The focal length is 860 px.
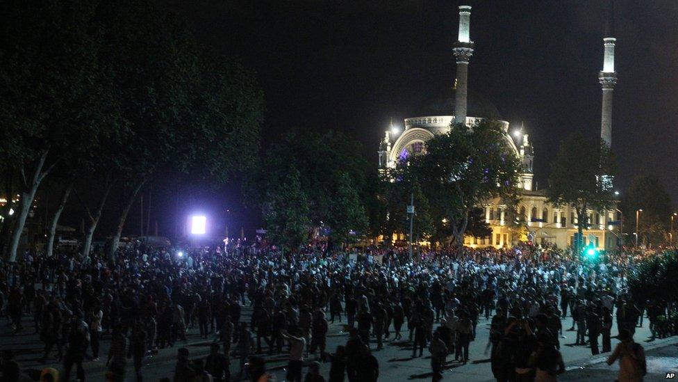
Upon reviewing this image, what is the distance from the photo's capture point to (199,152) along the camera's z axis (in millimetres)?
40344

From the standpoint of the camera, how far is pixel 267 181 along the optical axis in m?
57.5

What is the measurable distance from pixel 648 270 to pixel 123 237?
54.2 m

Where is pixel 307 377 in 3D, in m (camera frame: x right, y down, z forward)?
(-0.40, 2.35, 10.84)

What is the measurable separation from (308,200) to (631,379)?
4681cm

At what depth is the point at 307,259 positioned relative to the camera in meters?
44.3

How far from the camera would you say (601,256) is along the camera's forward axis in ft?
171

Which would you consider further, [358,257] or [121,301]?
[358,257]

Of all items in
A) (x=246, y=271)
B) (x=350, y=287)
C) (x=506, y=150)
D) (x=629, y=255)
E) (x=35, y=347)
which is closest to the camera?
(x=35, y=347)

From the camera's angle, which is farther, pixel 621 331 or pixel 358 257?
pixel 358 257

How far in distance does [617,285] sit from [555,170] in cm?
3837

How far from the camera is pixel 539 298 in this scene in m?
24.3

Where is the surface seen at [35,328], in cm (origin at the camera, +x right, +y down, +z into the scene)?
(-797, 361, 2250)

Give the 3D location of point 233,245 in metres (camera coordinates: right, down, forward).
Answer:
(-7.52, 3.92, 61.31)

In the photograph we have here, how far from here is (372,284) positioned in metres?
26.4

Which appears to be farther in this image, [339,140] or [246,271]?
[339,140]

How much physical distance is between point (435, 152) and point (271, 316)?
48198 mm

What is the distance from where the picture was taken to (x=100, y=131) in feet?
107

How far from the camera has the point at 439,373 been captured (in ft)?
48.5

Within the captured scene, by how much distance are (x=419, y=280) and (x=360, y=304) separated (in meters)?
8.77

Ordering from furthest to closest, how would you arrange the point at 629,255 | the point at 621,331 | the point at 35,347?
the point at 629,255, the point at 35,347, the point at 621,331

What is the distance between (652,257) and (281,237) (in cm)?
2392

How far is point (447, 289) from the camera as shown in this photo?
27.2m
